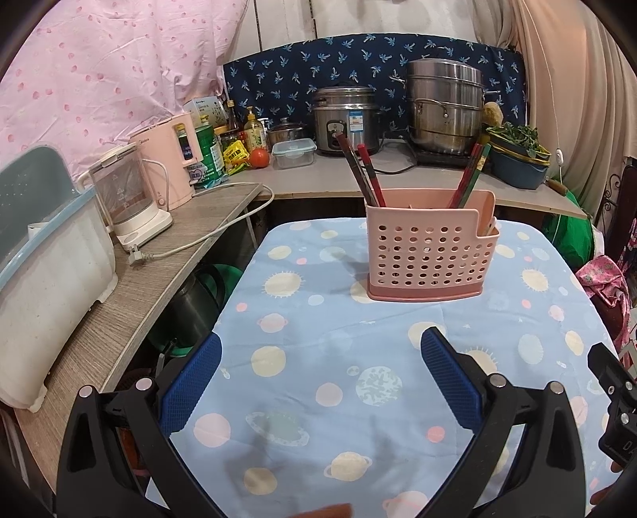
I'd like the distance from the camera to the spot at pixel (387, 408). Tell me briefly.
I'd estimate 0.220 meters.
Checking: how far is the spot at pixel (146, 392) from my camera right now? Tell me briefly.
Approximately 0.057 meters.
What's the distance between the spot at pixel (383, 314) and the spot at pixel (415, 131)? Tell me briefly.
Estimated: 0.676 meters.
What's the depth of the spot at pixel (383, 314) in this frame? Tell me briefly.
Looks like 0.322 meters.
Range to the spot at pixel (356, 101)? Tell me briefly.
I'd say 0.705 meters.
